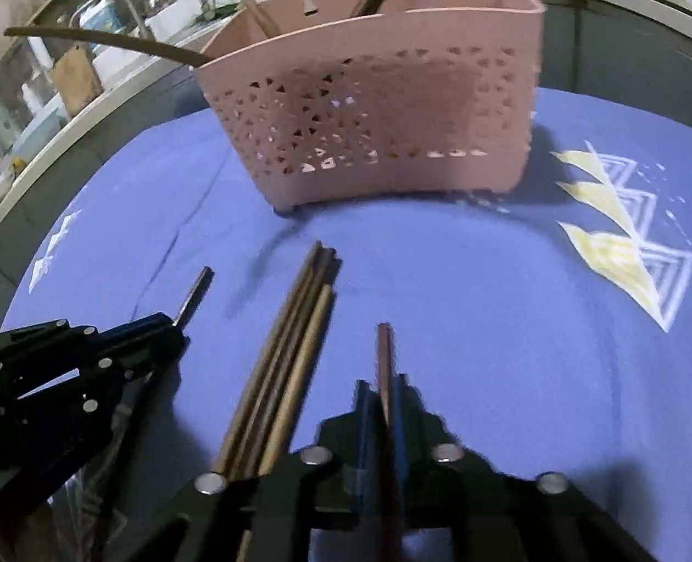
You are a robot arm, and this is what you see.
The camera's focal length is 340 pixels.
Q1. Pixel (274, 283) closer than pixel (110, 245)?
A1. Yes.

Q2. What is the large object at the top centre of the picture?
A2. A pink plastic basket

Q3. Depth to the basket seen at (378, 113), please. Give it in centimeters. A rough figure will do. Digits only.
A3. 14

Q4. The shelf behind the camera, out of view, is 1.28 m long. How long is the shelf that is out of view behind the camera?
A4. 1.28 m

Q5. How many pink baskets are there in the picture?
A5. There is one pink basket.

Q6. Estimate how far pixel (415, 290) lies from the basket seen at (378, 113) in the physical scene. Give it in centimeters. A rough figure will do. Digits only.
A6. 8

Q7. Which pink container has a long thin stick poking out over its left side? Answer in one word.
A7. Basket

